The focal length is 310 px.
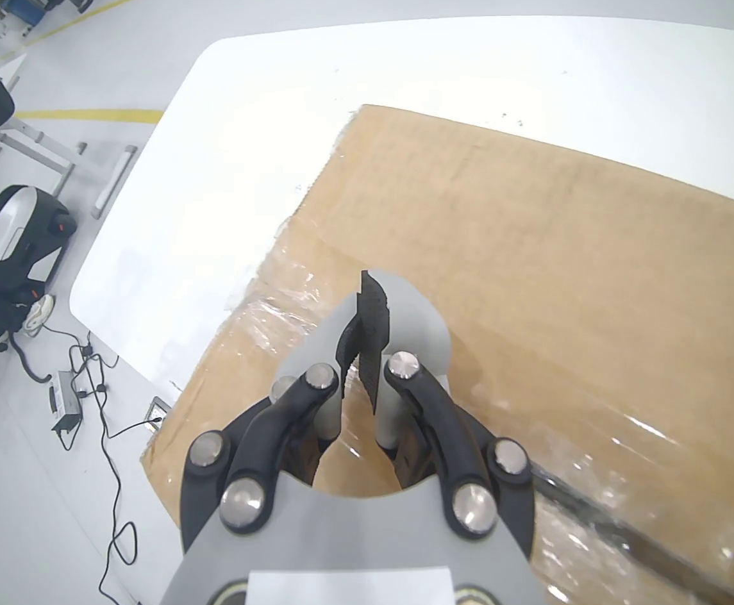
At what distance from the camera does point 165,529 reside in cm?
103.7

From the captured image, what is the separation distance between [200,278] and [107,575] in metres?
1.47

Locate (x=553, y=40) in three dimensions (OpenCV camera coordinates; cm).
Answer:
(21.1, -29.7, 31.1)

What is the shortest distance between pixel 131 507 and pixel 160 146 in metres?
1.30

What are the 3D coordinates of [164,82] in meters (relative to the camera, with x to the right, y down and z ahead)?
(-1.278, -1.379, 1.784)

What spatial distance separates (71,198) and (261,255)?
2380 millimetres

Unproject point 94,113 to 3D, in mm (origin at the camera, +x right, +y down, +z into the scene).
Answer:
(-1978, -1368, 2023)

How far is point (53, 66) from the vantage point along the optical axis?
9.003ft

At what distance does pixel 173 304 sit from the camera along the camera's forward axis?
0.42 metres

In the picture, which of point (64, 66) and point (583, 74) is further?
point (64, 66)

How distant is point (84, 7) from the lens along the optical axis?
9.878 feet

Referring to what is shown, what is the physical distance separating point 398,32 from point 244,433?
1.724 feet

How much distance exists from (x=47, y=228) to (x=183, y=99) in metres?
1.72

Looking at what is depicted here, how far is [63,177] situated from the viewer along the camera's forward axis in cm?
189.6

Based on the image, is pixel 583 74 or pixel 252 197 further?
pixel 252 197

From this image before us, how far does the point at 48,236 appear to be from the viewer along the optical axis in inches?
62.33

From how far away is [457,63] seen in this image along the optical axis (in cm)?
35.0

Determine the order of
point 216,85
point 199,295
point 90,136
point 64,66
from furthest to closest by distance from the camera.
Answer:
point 64,66, point 90,136, point 216,85, point 199,295

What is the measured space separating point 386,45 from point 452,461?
1.689 feet

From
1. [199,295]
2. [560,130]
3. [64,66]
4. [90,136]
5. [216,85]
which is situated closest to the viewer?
[560,130]

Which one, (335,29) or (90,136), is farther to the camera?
(90,136)

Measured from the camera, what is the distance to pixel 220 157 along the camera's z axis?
469mm

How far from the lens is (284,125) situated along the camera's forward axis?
0.43 m
